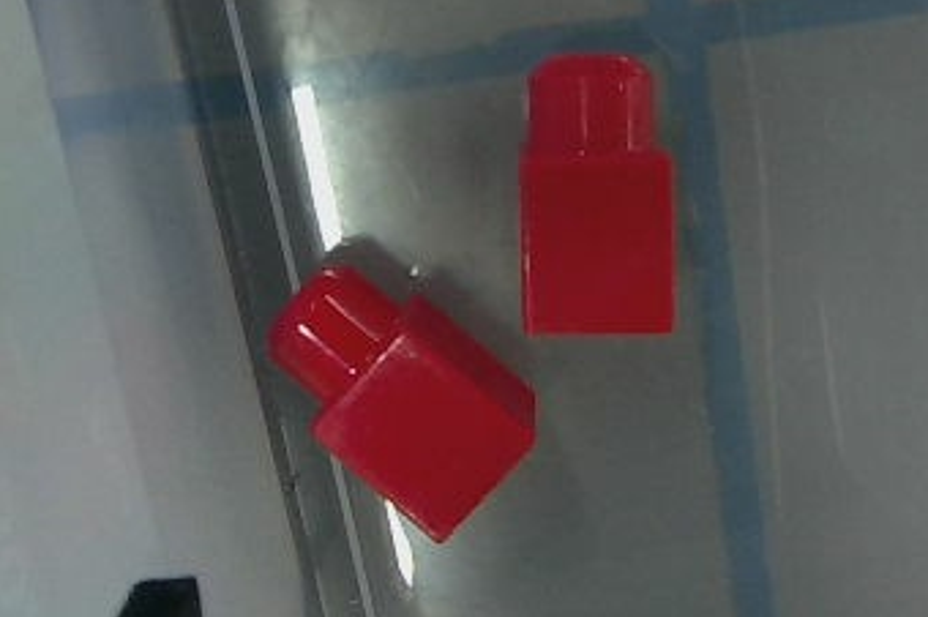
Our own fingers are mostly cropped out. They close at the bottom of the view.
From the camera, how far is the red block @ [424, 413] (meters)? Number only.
0.260
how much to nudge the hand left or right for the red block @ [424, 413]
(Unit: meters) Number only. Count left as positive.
0.025
